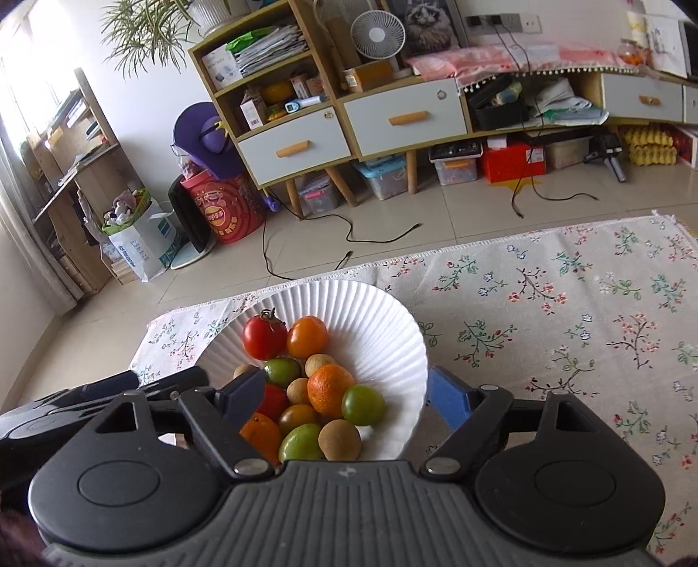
The estimated depth of the rough-skinned orange at <330, 388> from the camera is 208mm.
Relative to the camera, the point at <309, 74> sits at a depth of 991mm.
Relative to the camera, the green tomato at <362, 404> sits at a depth of 188mm.
The distance between the lens and the point at <112, 343> is 1179mm.
